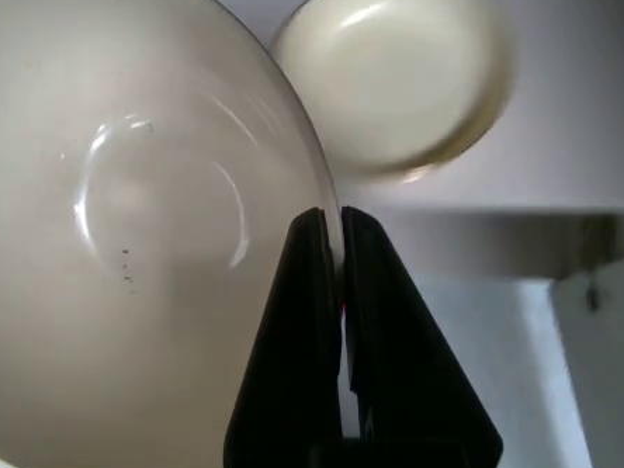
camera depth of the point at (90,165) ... 18 cm
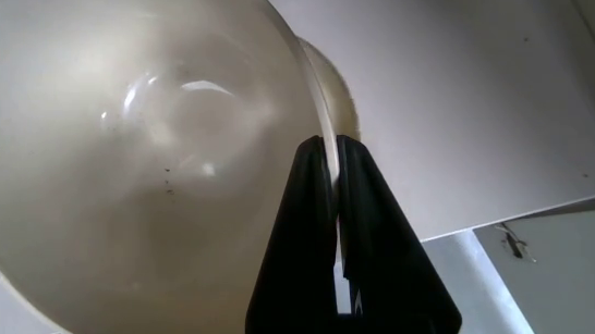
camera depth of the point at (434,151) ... 19 cm
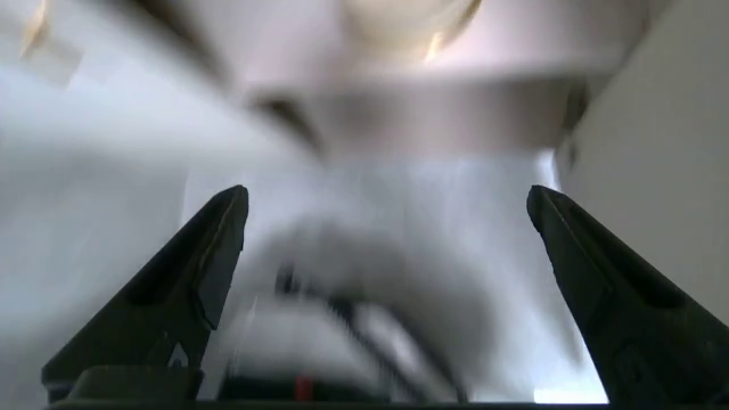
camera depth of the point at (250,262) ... 85 cm
